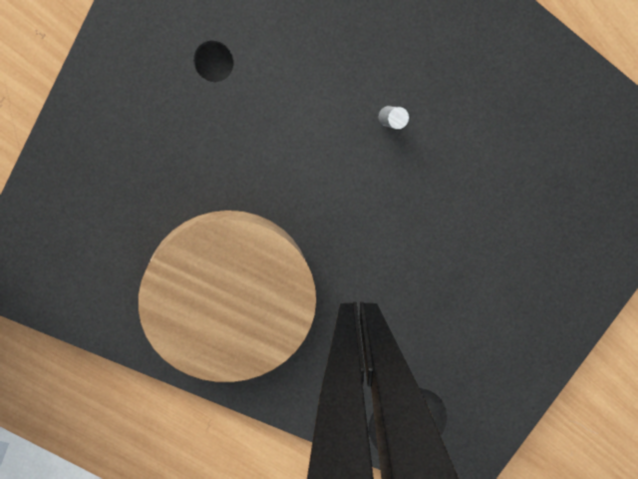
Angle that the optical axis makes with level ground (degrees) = 71
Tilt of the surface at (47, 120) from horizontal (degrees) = 0
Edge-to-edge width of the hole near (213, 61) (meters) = 0.01
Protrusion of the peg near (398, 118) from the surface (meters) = 0.01
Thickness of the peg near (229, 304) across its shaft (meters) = 0.05
